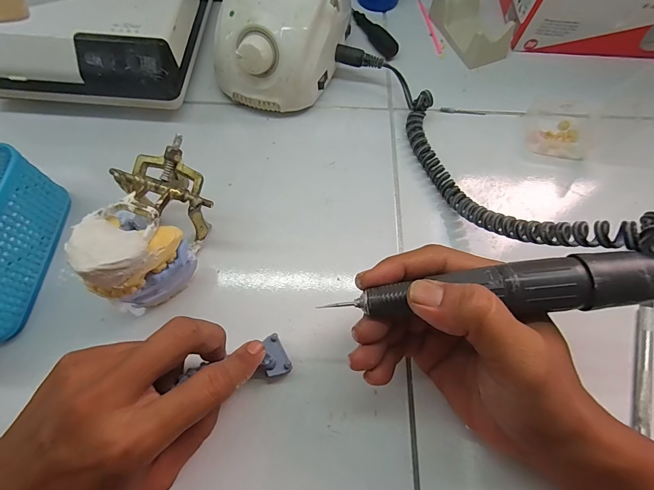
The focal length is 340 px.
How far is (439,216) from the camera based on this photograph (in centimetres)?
29.9

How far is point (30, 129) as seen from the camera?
1.178 ft

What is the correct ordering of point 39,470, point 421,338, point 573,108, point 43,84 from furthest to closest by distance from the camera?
1. point 573,108
2. point 43,84
3. point 421,338
4. point 39,470

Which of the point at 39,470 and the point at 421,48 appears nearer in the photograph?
the point at 39,470

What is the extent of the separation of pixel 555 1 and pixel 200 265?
399 millimetres

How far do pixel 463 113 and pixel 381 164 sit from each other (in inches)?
4.04

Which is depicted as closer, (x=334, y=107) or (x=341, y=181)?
(x=341, y=181)

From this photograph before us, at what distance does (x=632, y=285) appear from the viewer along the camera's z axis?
169mm

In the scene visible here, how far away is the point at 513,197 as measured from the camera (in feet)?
1.01

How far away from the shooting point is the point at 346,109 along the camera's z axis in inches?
13.45

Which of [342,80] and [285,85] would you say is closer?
[285,85]

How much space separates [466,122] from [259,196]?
0.700ft

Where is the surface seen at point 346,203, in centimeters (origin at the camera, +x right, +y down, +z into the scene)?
(1.7, -3.6, 30.2)

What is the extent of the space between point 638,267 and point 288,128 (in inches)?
10.84

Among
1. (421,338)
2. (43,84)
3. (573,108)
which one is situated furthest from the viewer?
(573,108)

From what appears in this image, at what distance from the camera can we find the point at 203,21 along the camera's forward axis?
34.5 cm

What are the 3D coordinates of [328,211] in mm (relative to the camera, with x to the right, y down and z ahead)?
(1, -29, 298)

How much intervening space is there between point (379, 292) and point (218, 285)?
13.7 centimetres

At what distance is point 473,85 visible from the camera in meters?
0.35

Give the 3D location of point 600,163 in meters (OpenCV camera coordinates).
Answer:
(0.249, -0.075, 0.321)

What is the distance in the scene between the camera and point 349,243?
0.29 meters

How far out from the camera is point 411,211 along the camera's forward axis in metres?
0.30

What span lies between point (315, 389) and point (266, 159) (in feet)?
0.65
